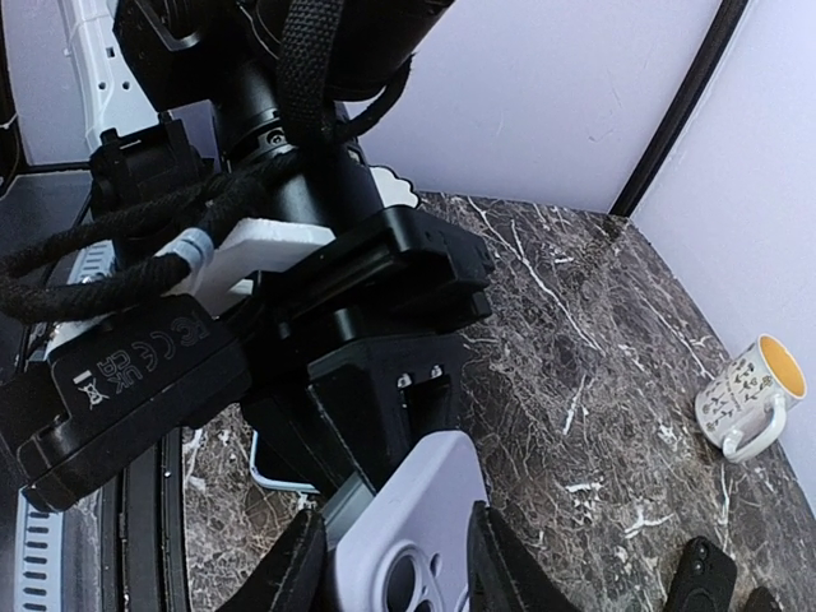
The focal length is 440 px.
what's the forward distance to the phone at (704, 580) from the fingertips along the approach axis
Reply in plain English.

3.0 inches ahead.

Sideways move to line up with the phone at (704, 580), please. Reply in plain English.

10.9 inches right or so.

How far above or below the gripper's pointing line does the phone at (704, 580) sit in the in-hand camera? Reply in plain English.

9.9 inches down in the tool frame.

